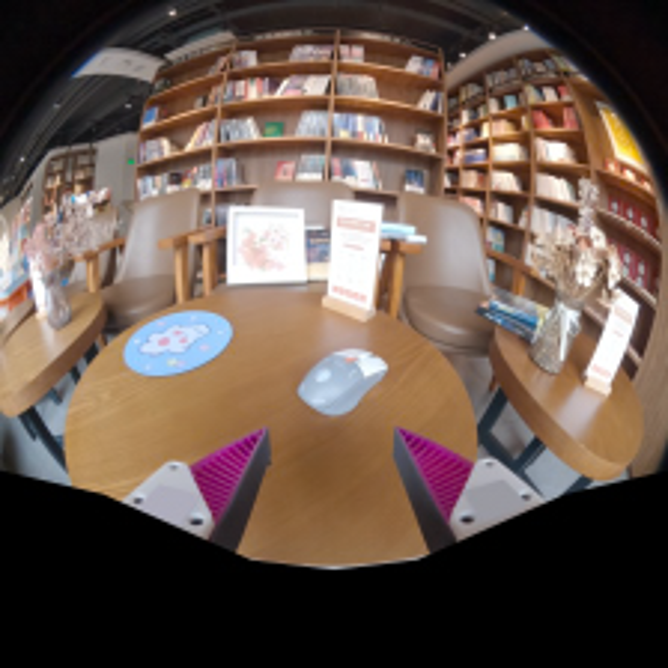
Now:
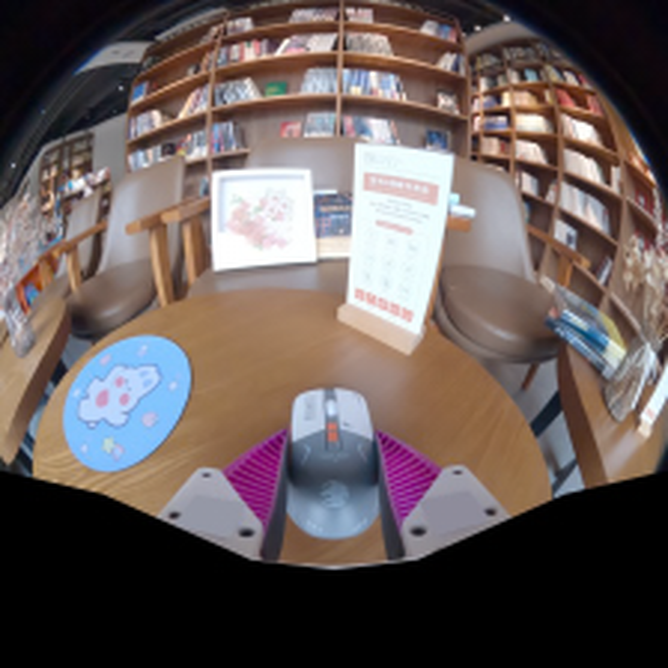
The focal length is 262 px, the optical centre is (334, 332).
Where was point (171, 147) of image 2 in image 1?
[177, 177]
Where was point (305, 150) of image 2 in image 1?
[299, 193]
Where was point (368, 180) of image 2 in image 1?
[339, 221]
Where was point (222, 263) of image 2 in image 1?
[234, 279]
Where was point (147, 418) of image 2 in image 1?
[203, 347]
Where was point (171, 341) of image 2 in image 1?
[214, 313]
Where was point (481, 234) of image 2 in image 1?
[443, 259]
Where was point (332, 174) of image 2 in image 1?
[320, 213]
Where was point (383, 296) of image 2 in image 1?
[348, 288]
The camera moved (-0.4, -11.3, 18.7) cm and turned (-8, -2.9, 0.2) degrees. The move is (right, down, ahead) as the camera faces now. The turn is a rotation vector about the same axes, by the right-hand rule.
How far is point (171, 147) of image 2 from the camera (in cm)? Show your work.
In image 1: (177, 177)
Lens distortion: too large to triangulate
Depth by eye ≈ 130.3 cm
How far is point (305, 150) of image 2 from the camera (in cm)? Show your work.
In image 1: (299, 193)
Lens distortion: too large to triangulate
Depth by eye ≈ 73.0 cm
